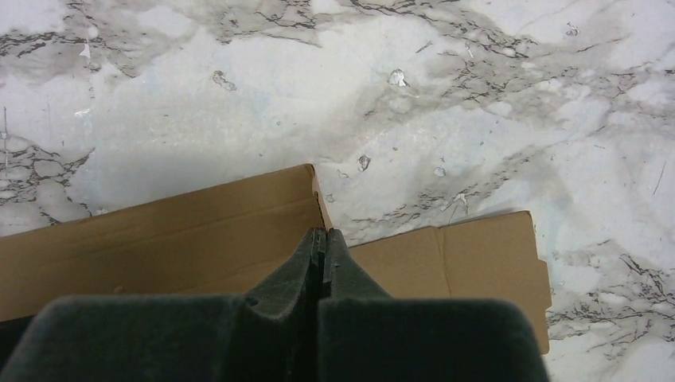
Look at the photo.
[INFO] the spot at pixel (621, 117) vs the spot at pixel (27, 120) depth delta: 3.4 cm
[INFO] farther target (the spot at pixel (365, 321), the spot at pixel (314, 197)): the spot at pixel (314, 197)
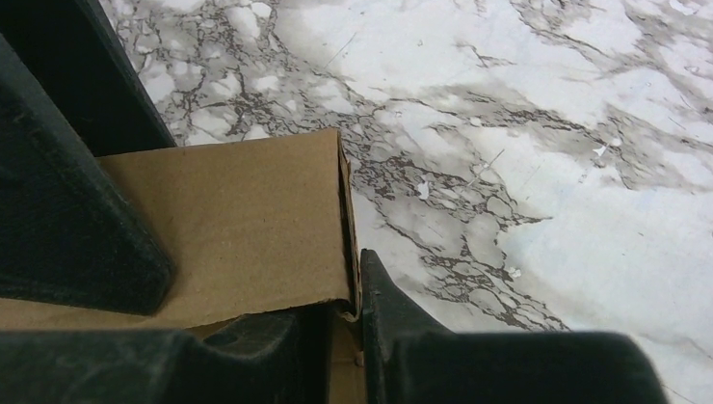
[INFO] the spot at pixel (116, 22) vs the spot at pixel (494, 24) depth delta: 4.3 cm
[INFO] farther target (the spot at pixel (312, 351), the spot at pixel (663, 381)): the spot at pixel (663, 381)
